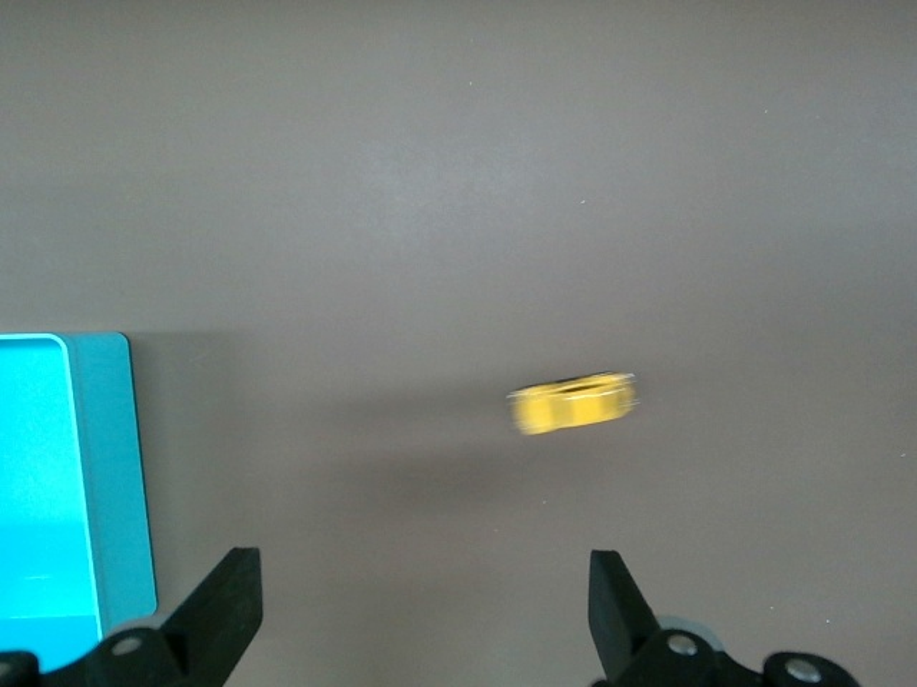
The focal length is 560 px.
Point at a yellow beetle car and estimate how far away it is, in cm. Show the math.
Pixel: (599, 397)
Edge pixels: (513, 413), (633, 391)
Size in pixels = sqrt((633 - 513)^2 + (413 - 391)^2) = 122 px
Physical size ≈ 12.2 cm
Depth = focal length * physical size / size in pixels = 560 * 12.2 / 122 = 56.0 cm
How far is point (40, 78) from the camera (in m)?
0.508
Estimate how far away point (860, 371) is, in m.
0.563
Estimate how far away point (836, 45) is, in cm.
51.6
